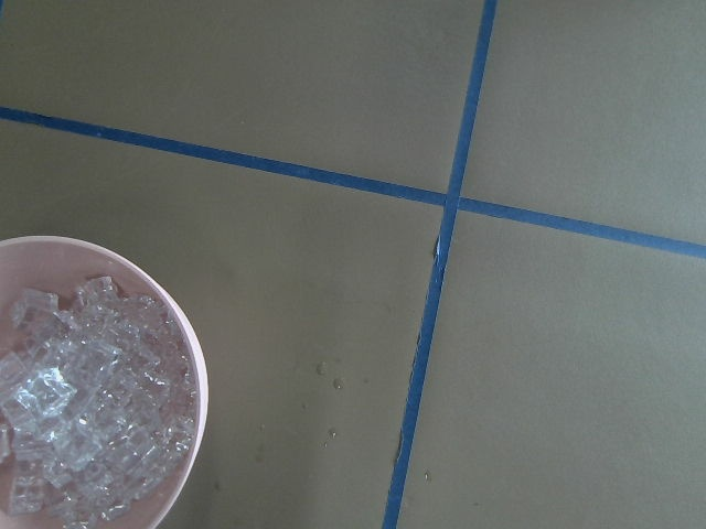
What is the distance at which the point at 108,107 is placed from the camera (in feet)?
1.363

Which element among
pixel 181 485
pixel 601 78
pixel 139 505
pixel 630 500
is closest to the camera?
pixel 181 485

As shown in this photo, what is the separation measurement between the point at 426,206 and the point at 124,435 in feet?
0.898

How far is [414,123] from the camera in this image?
410 mm

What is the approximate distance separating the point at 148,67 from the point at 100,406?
0.268 m

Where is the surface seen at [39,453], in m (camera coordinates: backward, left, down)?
(-0.345, 0.214, 0.130)

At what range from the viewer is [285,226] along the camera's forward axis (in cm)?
40.3

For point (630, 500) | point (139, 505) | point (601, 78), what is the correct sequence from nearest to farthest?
point (139, 505)
point (630, 500)
point (601, 78)

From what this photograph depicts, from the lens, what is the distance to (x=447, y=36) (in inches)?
16.43

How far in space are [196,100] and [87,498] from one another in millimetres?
304

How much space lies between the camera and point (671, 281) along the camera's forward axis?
0.395 meters

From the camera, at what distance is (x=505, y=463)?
383 millimetres

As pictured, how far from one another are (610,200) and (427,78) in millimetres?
175

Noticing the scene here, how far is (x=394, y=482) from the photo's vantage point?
1.254 ft

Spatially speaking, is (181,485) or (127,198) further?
(127,198)

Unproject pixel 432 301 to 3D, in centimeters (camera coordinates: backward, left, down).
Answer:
(-39.6, -6.1, 3.0)

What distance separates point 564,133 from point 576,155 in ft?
0.066

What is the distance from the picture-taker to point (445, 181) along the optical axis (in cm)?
40.5

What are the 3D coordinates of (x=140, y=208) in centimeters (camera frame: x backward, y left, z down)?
(-40.6, 17.0, -4.3)

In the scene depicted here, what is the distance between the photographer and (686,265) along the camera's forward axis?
396 millimetres

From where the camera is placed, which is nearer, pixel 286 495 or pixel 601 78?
pixel 286 495

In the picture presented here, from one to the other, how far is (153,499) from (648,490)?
35.4 centimetres
